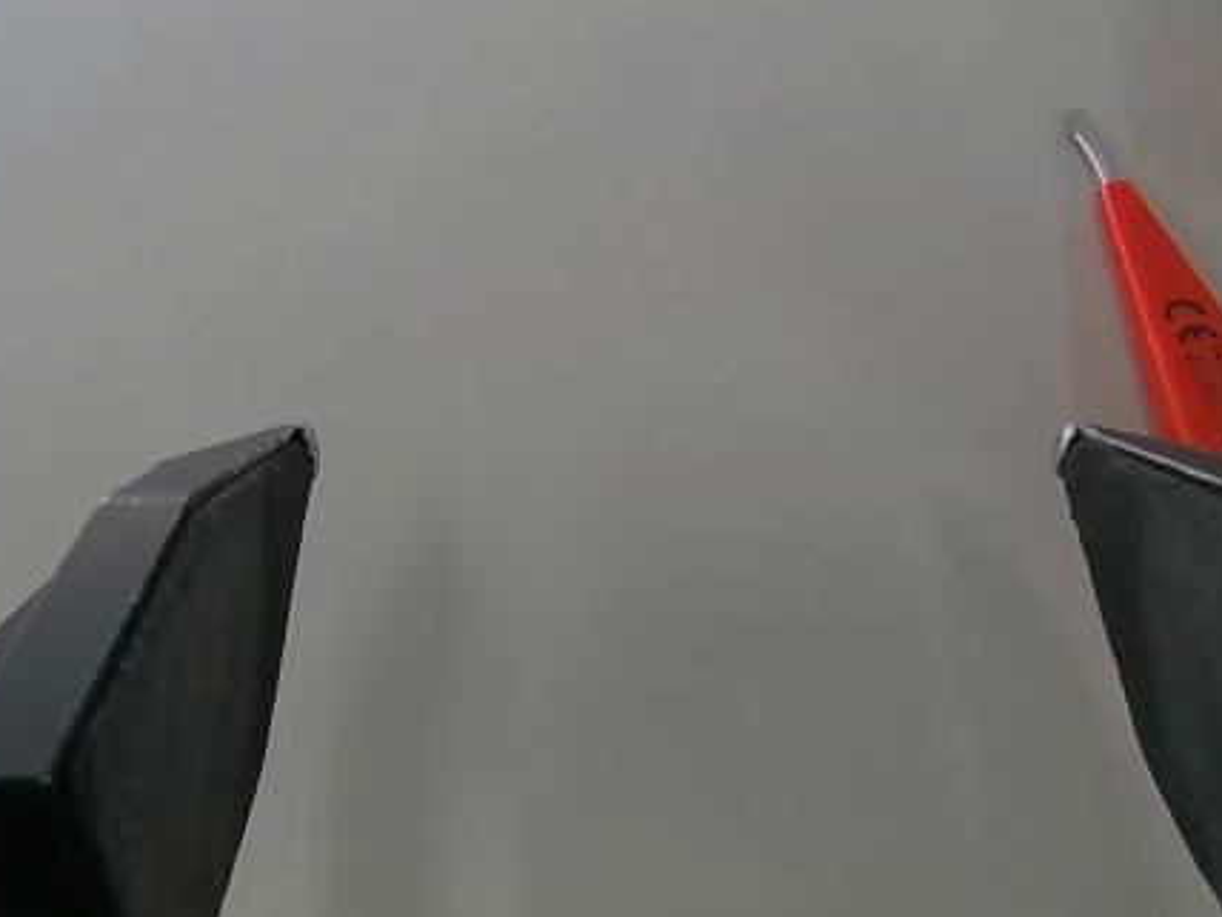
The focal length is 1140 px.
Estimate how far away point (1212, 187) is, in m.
0.159
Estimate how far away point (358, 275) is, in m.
0.171
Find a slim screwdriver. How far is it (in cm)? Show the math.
Position in the image: (1197, 332)
Edges: (1136, 366), (1221, 303)
Size in pixels = √((1221 − 1136)² + (366 − 303)²) = 106 px
True size ≈ 1.4 cm
Distance = focal length × true size / size in pixels = 1140 × 1.4 / 106 = 15.1 cm
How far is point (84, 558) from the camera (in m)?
0.071
